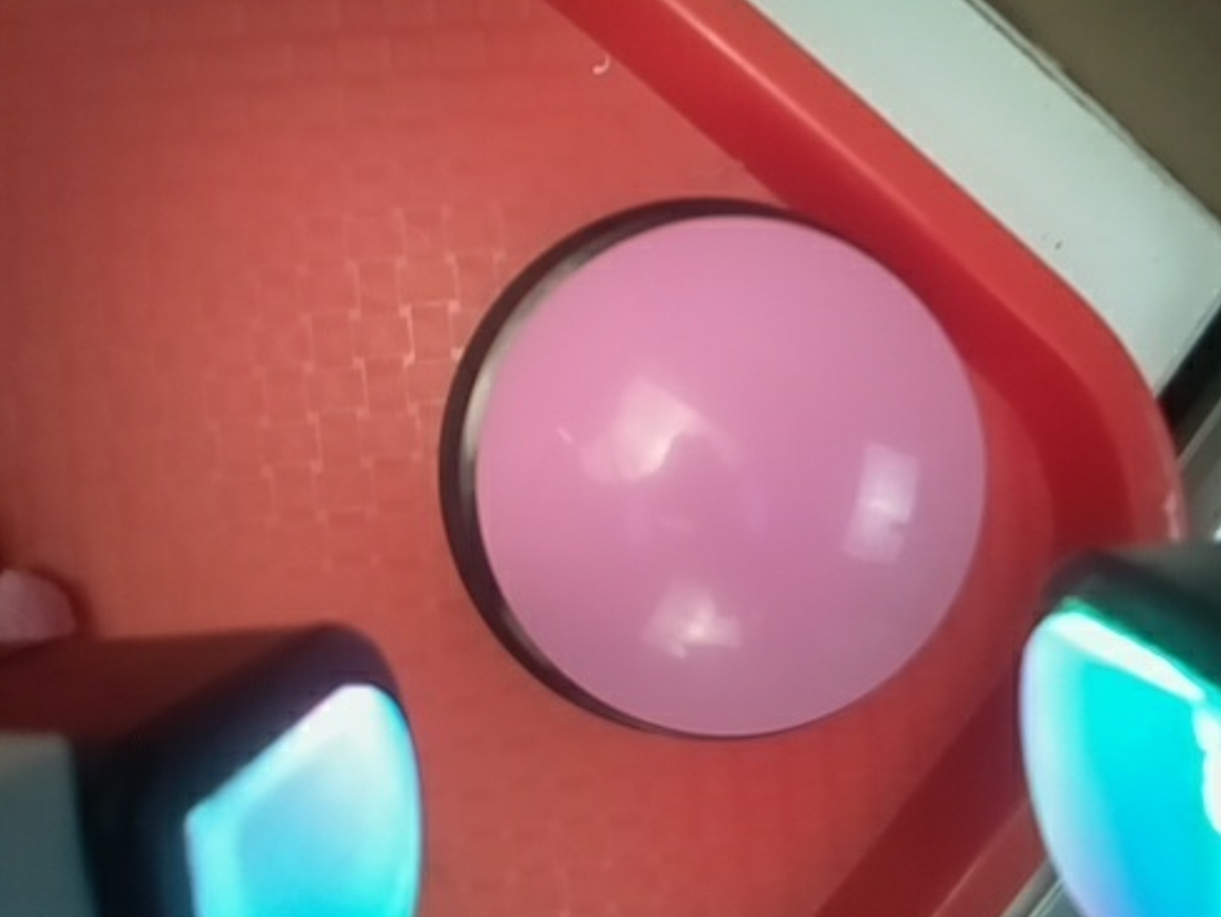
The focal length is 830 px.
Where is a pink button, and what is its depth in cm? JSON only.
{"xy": [729, 501], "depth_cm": 11.0}
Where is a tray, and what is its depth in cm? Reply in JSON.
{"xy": [247, 119], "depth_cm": 13.8}
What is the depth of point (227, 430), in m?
0.136
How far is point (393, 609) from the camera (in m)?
0.140
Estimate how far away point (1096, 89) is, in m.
0.166
